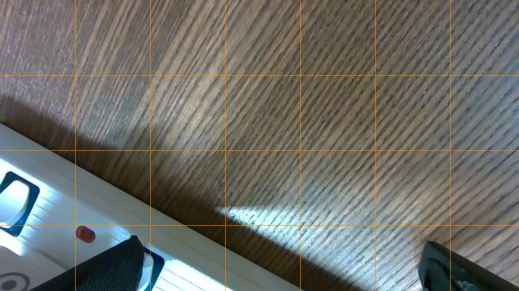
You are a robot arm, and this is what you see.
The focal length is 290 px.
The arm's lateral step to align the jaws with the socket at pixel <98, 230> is seven centimetres to the left.
